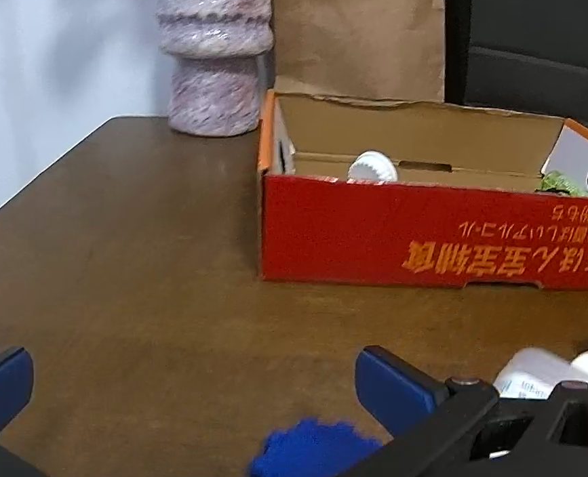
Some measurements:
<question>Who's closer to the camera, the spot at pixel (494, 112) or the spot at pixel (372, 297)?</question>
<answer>The spot at pixel (372, 297)</answer>
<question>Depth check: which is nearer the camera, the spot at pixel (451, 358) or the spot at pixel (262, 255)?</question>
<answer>The spot at pixel (451, 358)</answer>
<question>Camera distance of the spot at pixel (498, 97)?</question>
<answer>53 cm</answer>
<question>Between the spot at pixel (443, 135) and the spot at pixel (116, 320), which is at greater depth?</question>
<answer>The spot at pixel (443, 135)</answer>
